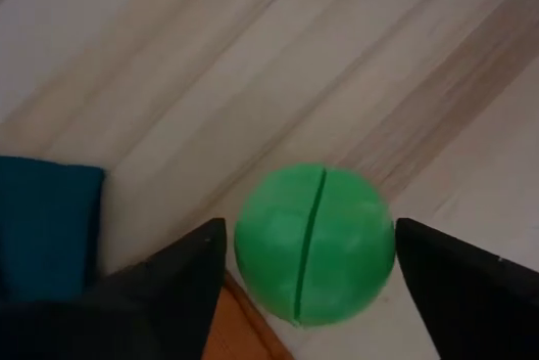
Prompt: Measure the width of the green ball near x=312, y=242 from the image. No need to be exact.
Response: 5 cm

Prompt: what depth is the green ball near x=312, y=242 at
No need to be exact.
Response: 9 cm

